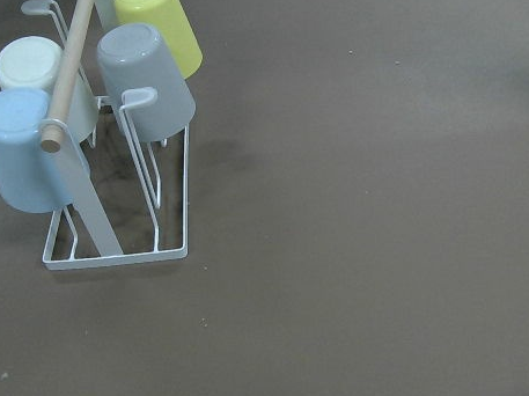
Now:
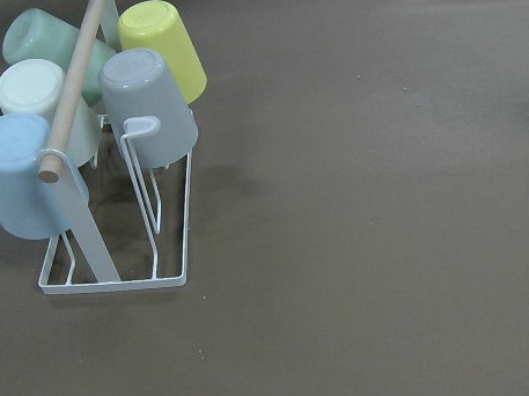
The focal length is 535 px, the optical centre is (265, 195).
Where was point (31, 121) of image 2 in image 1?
[32, 94]
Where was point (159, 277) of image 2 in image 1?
[160, 249]
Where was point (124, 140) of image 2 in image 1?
[122, 112]
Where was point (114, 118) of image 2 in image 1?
[111, 94]
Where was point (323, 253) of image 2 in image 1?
[321, 221]
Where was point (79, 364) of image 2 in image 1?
[85, 334]
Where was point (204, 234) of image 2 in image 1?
[203, 207]
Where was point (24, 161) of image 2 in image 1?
[26, 133]
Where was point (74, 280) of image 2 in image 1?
[78, 255]
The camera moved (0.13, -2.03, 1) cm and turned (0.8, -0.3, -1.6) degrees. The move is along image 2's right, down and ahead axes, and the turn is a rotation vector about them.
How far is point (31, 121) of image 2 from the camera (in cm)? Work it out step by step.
In image 1: (32, 94)
Lens distortion: small
With the camera's turn undone = (32, 94) rotated by (-0.8, 0.3, 1.6) degrees = (39, 96)
Parallax in y = 96 - 121 = -25 px
Pixels from centre = 96 - 195 = -99 px
Depth = (focal length * move down - pixels from centre * move ahead) / parallax = (535 * (-2.03) - (-99) * 1) / (-25) = (-1086.05 - (-99)) / (-25) = -987.05 / (-25) = 39.5 cm
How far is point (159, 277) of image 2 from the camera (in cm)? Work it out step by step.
In image 1: (160, 249)
Lens distortion: small
With the camera's turn undone = (160, 249) rotated by (-0.8, 0.3, 1.6) degrees = (161, 254)
Parallax in y = 254 - 277 = -23 px
Pixels from centre = 254 - 195 = 59 px
Depth = (focal length * move down - pixels from centre * move ahead) / parallax = (535 * (-2.03) - 59 * 1) / (-23) = (-1086.05 - 59) / (-23) = -1145.05 / (-23) = 49.8 cm
